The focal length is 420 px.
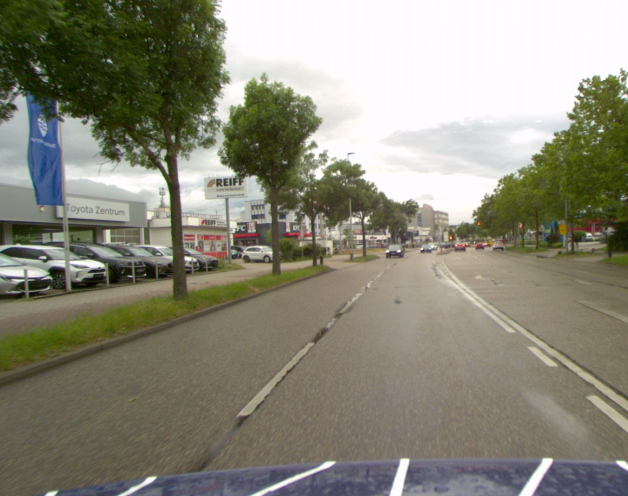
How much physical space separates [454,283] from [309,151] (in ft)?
41.7

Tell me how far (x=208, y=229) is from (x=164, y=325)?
1653 inches

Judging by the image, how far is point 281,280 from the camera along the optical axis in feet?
58.4

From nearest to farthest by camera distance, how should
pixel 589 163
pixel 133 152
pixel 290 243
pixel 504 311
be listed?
1. pixel 504 311
2. pixel 133 152
3. pixel 589 163
4. pixel 290 243

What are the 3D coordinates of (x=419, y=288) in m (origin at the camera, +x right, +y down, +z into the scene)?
(3.94, 1.47, 14.93)

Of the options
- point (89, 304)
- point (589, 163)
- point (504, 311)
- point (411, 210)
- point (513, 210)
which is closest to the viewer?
point (504, 311)

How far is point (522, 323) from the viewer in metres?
7.63

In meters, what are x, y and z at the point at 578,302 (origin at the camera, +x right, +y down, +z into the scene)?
(6.88, 1.43, 9.79)

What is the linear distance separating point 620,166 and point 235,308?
20.2 m

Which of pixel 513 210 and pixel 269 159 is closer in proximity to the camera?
pixel 269 159

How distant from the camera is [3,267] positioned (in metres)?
16.6

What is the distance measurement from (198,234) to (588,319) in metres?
44.7

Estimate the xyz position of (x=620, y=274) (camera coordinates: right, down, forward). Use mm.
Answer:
(13851, 1215, 16622)

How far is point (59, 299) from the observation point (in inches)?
627

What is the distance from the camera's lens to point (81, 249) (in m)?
20.9

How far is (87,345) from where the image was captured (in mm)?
7782

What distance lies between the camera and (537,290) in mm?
12502

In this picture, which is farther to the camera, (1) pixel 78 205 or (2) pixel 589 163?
(1) pixel 78 205

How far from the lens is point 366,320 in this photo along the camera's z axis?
9.28 meters

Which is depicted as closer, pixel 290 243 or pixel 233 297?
pixel 233 297

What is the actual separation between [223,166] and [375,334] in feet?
44.9

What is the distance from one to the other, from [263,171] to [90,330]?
39.9ft

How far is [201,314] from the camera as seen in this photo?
1092 cm
